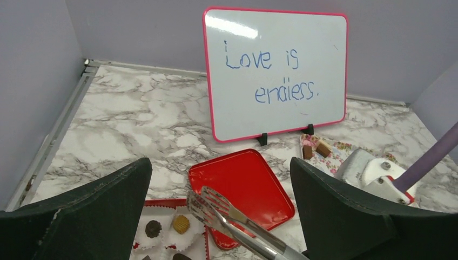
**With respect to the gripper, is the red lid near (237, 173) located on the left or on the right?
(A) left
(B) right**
B

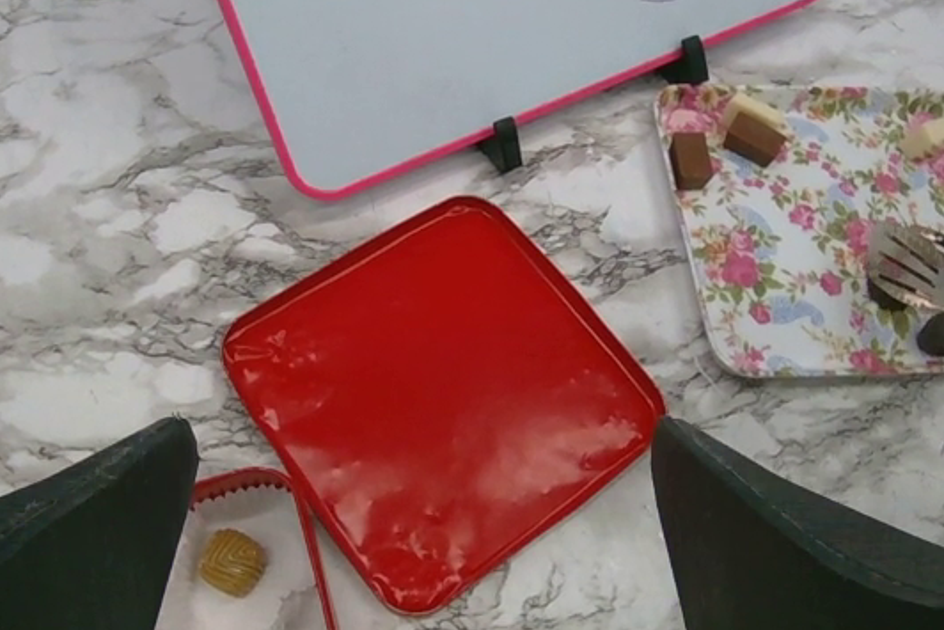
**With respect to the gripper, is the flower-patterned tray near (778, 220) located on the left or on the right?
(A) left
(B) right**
B

